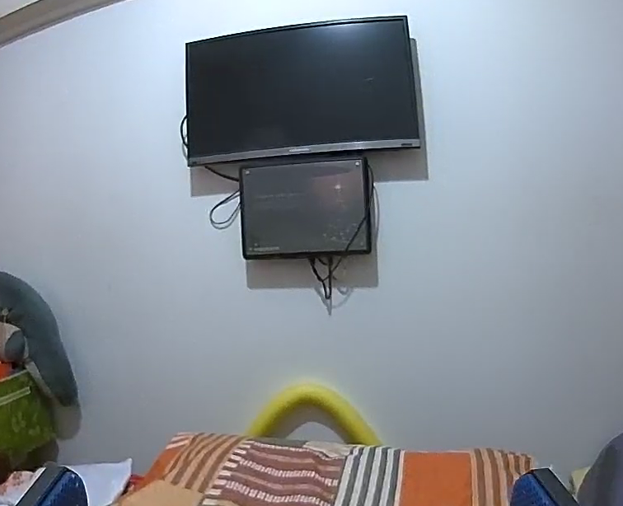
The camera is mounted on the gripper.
### Would you say the point at (x=208, y=67) sits under 0.7 metres away from the camera? Write 1 for yes and 0 for no.
0

### Looking at this photo, what's the depth of the point at (x=577, y=417)? (in m) Tell me briefly.
1.45 metres.

### What's the depth of the point at (x=498, y=138) in this frame? (in m) Answer in a sentence.
The depth is 1.50 metres.

### Can you tell how far the point at (x=601, y=217) is from the camera? (in m) Tell me briefly.
Looks like 1.44 metres.

### How far does the point at (x=498, y=138) sit from the point at (x=573, y=444)? (in m) Tell me briefly.
1.03 metres

